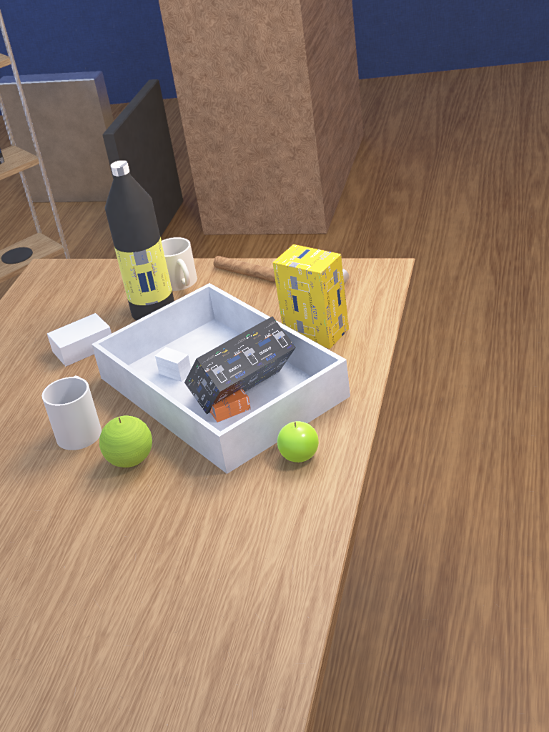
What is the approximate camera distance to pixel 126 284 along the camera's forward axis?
1951mm

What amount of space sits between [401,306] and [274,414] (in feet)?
1.403

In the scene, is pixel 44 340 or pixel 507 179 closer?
pixel 44 340

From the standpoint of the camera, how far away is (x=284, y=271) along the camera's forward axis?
178.8 centimetres

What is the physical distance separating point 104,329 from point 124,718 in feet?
2.732

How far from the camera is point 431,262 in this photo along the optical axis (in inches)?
140.08

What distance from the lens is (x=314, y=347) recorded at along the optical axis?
1.713 m

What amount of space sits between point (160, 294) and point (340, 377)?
0.457 meters

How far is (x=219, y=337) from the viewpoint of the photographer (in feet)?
6.246

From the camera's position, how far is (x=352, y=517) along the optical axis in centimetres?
148.1

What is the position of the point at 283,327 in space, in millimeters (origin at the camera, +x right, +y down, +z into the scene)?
(15, -67, 1773)

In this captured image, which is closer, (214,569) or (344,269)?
(214,569)

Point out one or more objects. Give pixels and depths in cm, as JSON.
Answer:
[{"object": "block", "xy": [173, 364], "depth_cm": 179.1}]

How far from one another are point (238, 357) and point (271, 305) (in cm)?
32.7

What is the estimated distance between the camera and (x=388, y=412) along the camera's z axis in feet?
9.573

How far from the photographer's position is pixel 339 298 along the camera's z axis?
5.958 ft

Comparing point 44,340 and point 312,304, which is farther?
point 44,340

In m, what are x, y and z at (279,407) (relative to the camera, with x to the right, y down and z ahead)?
(0.008, 0.065, 1.612)
